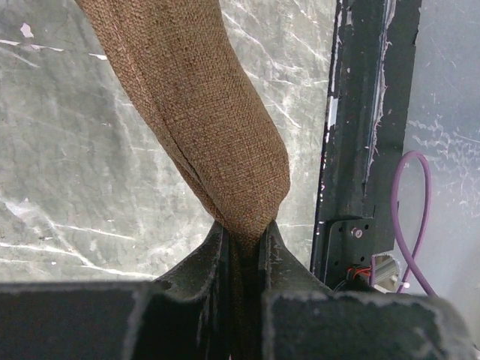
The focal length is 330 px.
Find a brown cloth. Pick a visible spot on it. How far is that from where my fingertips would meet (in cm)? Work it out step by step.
Where the fingertips would meet: pixel (252, 220), depth ≈ 14.9 cm
Brown cloth: pixel (163, 39), depth ≈ 10.0 cm
Ahead = object depth - fingertip depth = 10.0 - 14.9 = -4.9 cm
Right of the fingertips ≈ -2.5 cm
Down from the fingertips ≈ -6.2 cm
Distance = √(ahead² + right² + down²) = √((-4.9)² + (-2.5)² + (-6.2)²) = 8.3 cm
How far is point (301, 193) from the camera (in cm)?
34.2
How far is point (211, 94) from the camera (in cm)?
10.7
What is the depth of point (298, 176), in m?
0.337
